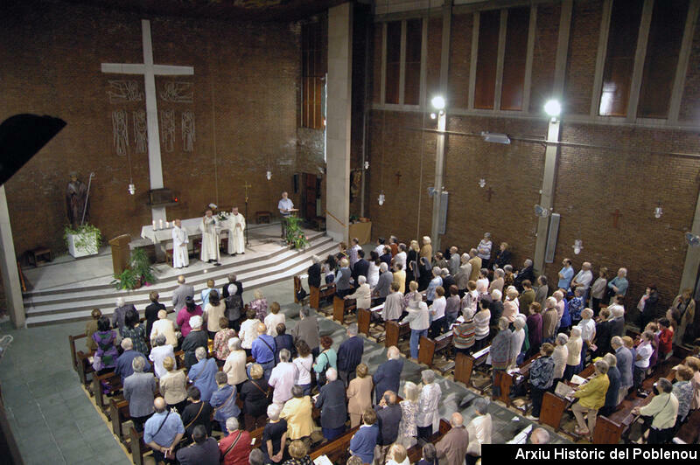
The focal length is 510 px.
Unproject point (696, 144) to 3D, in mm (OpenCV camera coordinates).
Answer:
(7431, -1888, 11008)

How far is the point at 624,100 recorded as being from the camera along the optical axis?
12000 mm

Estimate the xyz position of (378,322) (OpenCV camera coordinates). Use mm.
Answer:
(663, 2112, 11953)

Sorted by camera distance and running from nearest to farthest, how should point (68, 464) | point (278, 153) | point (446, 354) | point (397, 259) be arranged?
1. point (68, 464)
2. point (446, 354)
3. point (397, 259)
4. point (278, 153)

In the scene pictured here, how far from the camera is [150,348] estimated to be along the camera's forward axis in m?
9.77

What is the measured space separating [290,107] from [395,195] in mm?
5204

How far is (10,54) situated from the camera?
13.1m

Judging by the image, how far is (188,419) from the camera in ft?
21.4

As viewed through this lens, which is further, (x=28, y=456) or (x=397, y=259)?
(x=397, y=259)

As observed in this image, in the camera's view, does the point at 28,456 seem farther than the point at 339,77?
No

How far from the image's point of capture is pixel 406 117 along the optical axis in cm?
1666

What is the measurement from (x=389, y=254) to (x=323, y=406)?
20.6ft

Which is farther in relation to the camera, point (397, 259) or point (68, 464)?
point (397, 259)

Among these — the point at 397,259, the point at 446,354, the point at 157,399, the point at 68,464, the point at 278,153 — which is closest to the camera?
the point at 157,399

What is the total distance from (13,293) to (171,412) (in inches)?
294

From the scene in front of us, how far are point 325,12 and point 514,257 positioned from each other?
1008 cm

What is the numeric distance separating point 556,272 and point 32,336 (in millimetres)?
12901

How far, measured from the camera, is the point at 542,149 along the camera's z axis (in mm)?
13516

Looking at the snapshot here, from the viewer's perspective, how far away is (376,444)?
6.46 meters

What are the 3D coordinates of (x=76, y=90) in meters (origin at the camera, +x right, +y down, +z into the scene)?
(-7.68, -3.99, 14.39)

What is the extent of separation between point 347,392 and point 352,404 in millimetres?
180

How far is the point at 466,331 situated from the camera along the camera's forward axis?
31.2ft

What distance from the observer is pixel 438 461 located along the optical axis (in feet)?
19.6
